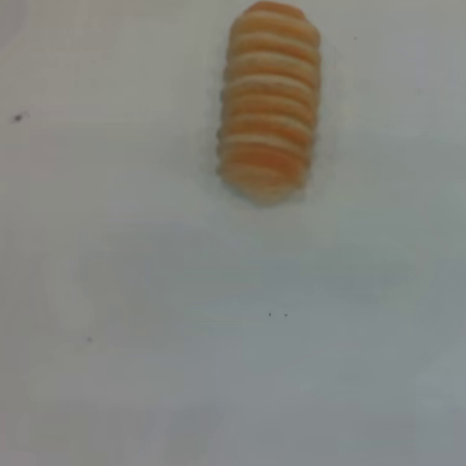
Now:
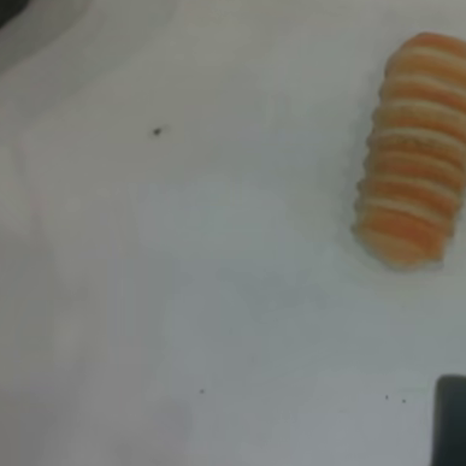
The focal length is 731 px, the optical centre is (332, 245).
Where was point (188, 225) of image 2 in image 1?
[58, 194]
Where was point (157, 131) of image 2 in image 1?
[17, 118]
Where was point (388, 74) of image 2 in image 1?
[232, 37]
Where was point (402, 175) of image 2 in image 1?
[256, 113]
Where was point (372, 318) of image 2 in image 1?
[247, 251]
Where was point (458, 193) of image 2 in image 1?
[309, 127]
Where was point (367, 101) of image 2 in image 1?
[219, 71]
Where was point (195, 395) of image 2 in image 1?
[82, 344]
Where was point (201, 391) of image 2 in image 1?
[88, 340]
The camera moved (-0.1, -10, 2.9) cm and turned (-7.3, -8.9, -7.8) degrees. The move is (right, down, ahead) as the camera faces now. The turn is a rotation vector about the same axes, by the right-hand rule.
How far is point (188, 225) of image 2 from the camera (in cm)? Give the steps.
Same point in image 1: (58, 194)
Lens distortion: small
Corrected for the turn = (58, 194) rotated by (7.3, 8.9, 7.8) degrees = (192, 75)
Parallax in y = 75 - 225 = -150 px
Pixels from centre = 75 - 245 = -170 px
Depth = (focal length * move down - pixels from centre * move ahead) / parallax = (731 * (-10) - (-170) * 2.9) / (-150) = (-7310 - (-493)) / (-150) = -6817 / (-150) = 45.4 cm
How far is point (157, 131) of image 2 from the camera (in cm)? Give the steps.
Same point in image 1: (17, 118)
Lens distortion: small
Corrected for the turn = (17, 118) rotated by (7.3, 8.9, 7.8) degrees = (161, -5)
Parallax in y = -5 - 131 = -136 px
Pixels from centre = -5 - 245 = -250 px
Depth = (focal length * move down - pixels from centre * move ahead) / parallax = (731 * (-10) - (-250) * 2.9) / (-136) = (-7310 - (-725)) / (-136) = -6585 / (-136) = 48.4 cm
